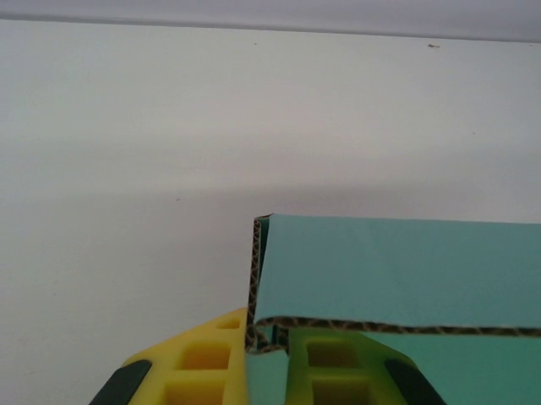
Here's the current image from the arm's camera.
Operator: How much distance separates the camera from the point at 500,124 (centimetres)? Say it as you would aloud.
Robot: Thirty-nine centimetres.
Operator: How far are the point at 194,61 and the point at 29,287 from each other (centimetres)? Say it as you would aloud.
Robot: Twenty-seven centimetres.
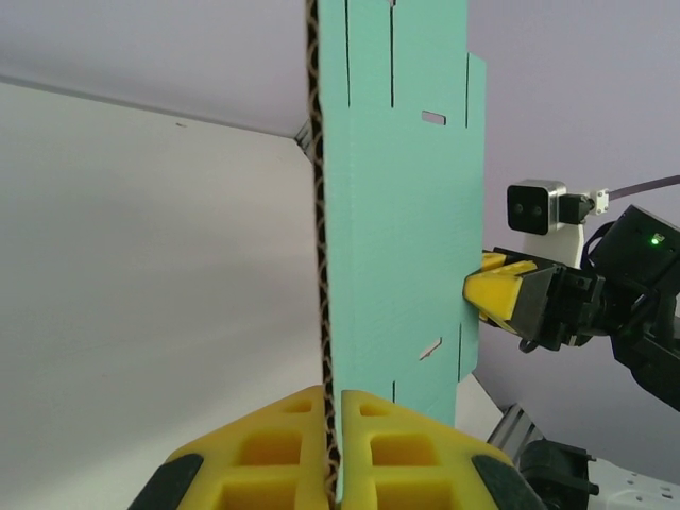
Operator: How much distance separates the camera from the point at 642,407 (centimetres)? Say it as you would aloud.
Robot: Sixty-six centimetres.
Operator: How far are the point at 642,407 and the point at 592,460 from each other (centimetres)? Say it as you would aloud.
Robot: Thirty-one centimetres.
